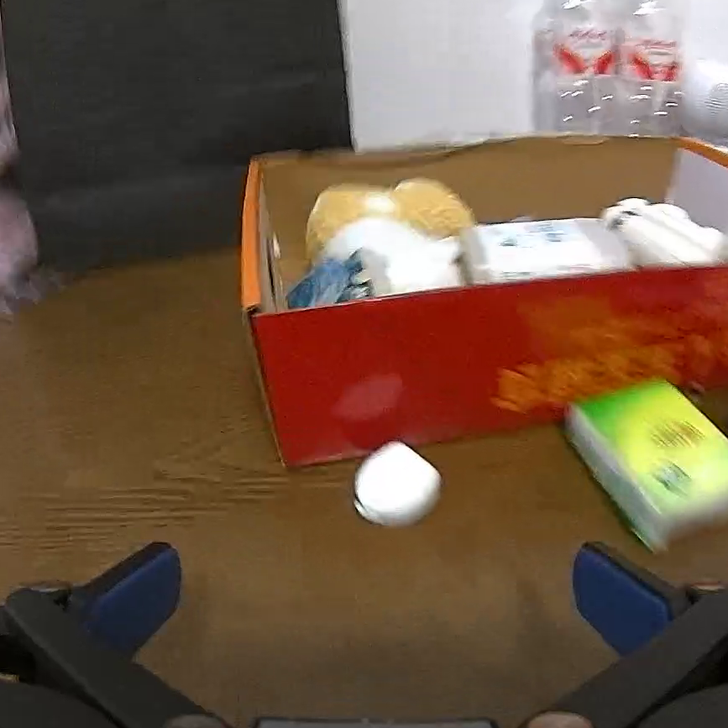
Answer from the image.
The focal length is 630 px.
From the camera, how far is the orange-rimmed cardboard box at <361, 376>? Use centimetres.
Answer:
22.3 centimetres
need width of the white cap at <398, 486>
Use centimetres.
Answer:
2.9 centimetres
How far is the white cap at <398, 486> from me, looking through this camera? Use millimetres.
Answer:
218 millimetres
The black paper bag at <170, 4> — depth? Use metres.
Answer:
0.352 metres
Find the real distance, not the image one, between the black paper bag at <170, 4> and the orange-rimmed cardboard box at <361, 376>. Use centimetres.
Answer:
32.2 centimetres
